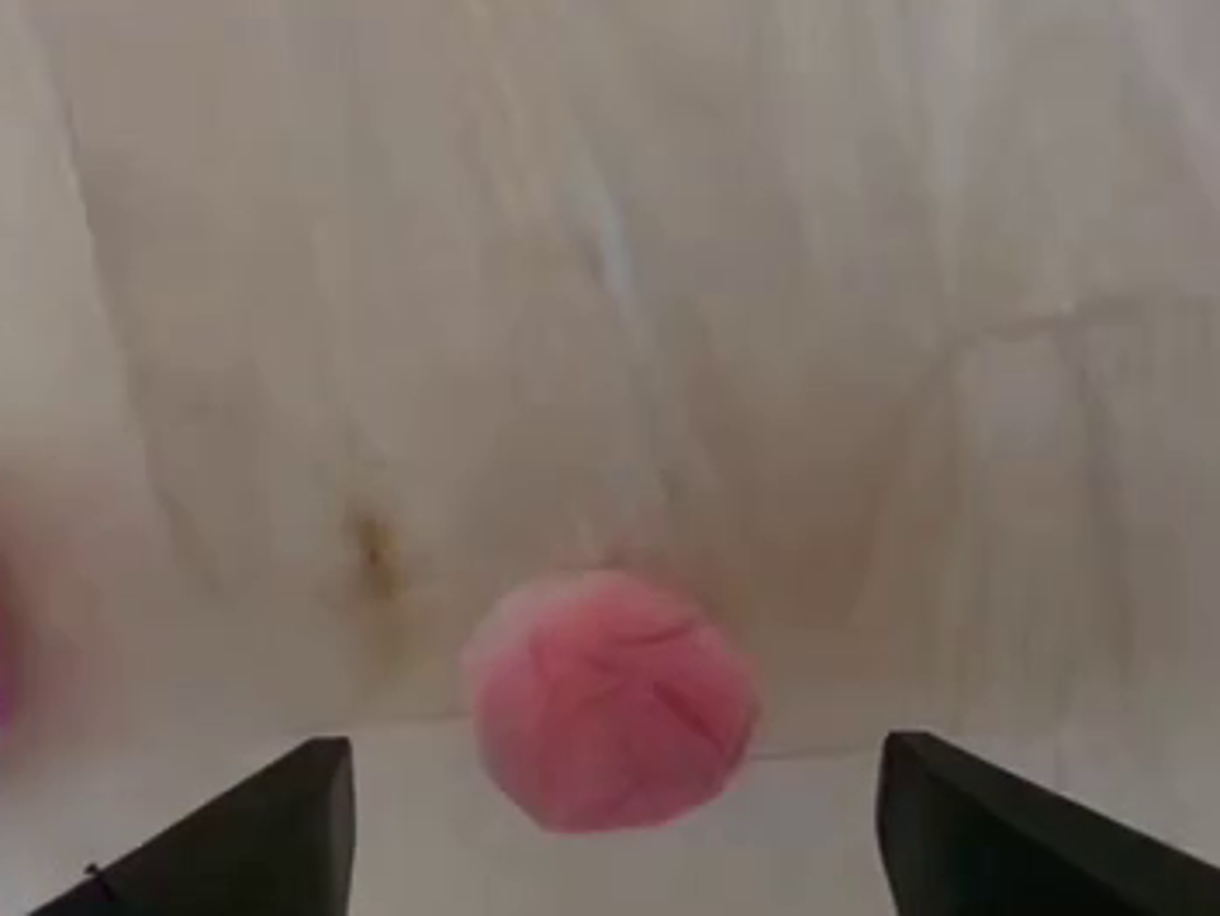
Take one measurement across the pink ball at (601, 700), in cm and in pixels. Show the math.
Actual size ≈ 2.9 cm
Opposite edges: (476, 719), (753, 679)
Apparent size = √((753 − 476)² + (719 − 679)²) = 280 px
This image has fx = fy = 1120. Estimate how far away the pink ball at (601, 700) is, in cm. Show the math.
Depth = focal length × actual size ÷ apparent size = 1120 × 2.9 ÷ 280 = 11.6 cm
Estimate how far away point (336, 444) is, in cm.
13.3
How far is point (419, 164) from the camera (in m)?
0.123
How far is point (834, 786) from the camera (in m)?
0.131
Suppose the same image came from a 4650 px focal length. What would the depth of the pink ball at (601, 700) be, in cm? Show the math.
Depth = focal length × actual size ÷ apparent size = 4650 × 2.9 ÷ 280 = 48.2 cm
